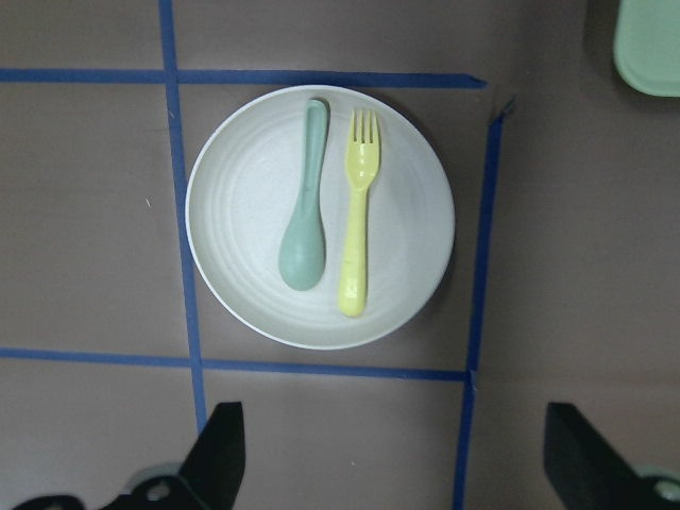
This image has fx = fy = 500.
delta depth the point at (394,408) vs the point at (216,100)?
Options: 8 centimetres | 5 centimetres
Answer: 8 centimetres
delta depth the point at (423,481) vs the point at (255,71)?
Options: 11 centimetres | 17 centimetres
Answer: 11 centimetres
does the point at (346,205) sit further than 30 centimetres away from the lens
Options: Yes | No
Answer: Yes
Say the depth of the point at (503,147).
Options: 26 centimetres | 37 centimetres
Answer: 37 centimetres
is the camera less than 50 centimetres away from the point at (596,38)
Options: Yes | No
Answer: Yes
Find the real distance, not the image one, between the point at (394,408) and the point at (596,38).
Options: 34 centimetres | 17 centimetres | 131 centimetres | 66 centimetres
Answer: 34 centimetres
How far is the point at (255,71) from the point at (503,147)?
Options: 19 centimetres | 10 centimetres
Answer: 19 centimetres
